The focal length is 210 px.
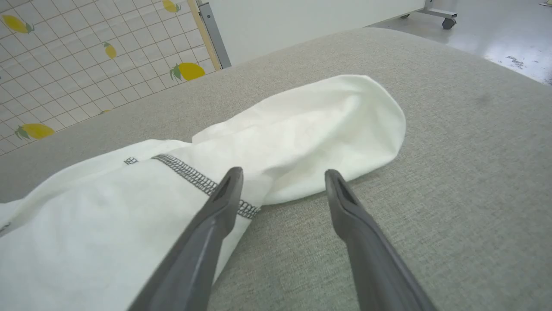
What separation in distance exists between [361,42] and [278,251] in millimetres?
332

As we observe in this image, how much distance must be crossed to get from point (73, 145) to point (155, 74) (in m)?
0.584

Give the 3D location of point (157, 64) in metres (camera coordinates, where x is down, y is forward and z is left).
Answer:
(-0.313, 0.724, 0.412)

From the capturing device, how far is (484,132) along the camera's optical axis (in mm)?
168

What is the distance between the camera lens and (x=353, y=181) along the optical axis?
153 mm

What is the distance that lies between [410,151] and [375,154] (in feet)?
0.138

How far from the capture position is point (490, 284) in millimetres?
101

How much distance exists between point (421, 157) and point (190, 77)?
2.672ft

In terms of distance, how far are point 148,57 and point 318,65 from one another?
2.211 feet

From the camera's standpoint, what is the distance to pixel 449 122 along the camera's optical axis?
0.180 metres

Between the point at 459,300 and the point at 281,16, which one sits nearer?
the point at 459,300

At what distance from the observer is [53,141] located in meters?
0.282

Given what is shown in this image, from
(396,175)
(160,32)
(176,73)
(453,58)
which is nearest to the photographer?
(396,175)

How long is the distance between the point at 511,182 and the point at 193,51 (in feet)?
2.752

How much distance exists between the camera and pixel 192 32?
0.700m

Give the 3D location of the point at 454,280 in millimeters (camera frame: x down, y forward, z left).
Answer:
(64, 105, -91)

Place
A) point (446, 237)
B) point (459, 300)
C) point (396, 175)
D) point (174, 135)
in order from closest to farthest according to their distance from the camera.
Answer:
point (459, 300)
point (446, 237)
point (396, 175)
point (174, 135)

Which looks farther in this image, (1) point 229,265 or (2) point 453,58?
(2) point 453,58

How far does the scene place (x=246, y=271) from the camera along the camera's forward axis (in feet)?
0.398

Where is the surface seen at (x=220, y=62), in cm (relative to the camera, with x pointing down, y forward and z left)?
(-40.9, 93.6, 24.7)

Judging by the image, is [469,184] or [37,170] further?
[37,170]

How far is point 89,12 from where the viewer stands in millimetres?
580

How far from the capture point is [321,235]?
131 mm
